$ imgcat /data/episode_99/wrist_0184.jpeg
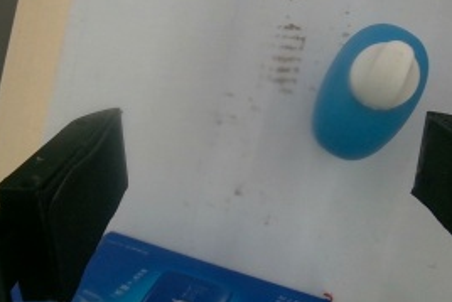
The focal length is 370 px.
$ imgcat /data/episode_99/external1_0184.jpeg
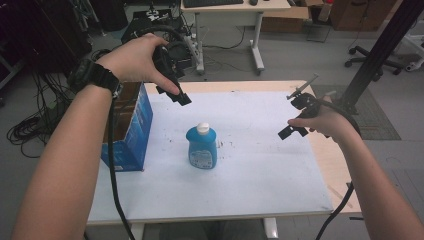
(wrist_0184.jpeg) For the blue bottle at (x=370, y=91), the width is 5 centimetres.
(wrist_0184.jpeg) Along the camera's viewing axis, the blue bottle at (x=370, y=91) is 18 centimetres out.
